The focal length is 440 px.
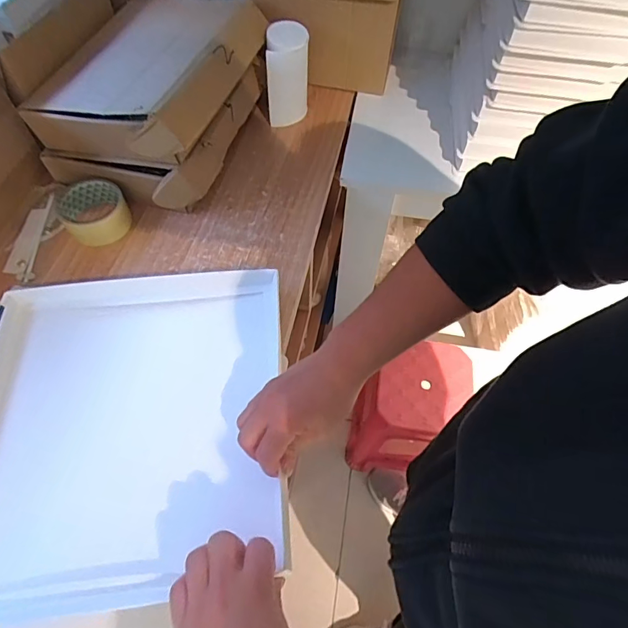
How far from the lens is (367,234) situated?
780 millimetres

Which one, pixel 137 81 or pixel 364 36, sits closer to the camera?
pixel 137 81

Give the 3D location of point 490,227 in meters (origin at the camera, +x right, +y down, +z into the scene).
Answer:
(0.128, -0.063, 0.315)

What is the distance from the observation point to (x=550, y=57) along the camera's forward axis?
21.45 inches

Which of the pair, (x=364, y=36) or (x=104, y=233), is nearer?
(x=104, y=233)

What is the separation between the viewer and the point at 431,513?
38.5 centimetres

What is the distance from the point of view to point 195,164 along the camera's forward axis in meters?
0.581

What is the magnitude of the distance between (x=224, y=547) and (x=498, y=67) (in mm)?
638

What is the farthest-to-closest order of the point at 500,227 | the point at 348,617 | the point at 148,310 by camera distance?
the point at 348,617, the point at 148,310, the point at 500,227

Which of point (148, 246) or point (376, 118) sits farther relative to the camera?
point (376, 118)

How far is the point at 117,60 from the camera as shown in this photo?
2.033 ft

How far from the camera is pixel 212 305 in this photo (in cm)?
54.8

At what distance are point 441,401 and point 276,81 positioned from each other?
2.526ft

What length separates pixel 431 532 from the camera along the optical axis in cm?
38.3

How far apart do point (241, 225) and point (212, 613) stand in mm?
460

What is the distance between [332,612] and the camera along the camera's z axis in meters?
1.105

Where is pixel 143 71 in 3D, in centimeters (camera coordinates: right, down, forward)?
(-23.3, -33.2, 59.5)

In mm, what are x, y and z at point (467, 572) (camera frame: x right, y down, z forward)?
(78, 131, 231)

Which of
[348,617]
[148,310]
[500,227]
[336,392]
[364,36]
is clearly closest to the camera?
[500,227]

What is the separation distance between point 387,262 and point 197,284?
2.501ft

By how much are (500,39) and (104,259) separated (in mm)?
590

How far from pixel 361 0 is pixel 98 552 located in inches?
31.27

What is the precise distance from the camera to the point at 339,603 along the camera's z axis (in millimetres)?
1112
